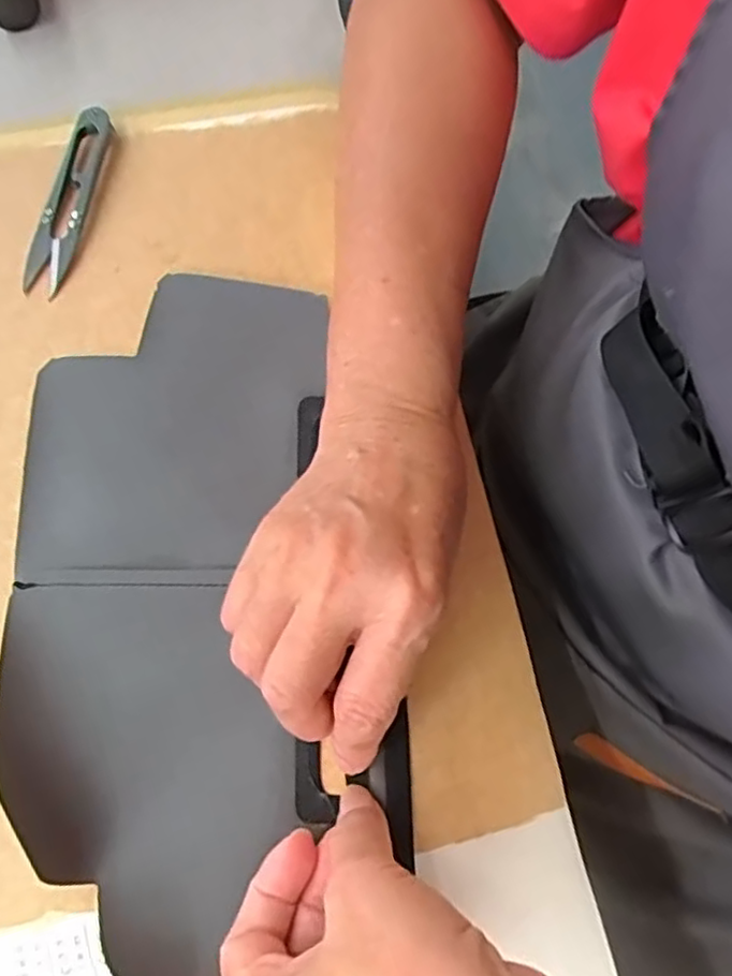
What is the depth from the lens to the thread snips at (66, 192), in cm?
33.3
